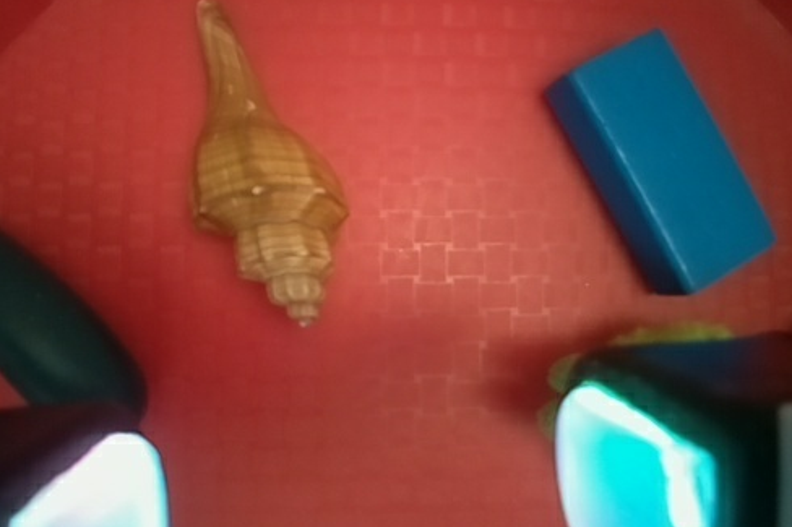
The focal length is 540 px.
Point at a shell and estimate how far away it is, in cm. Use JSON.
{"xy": [266, 192], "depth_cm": 11.0}
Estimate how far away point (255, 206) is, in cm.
11.1
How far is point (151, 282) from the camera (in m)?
0.134
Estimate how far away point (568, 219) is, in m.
0.139
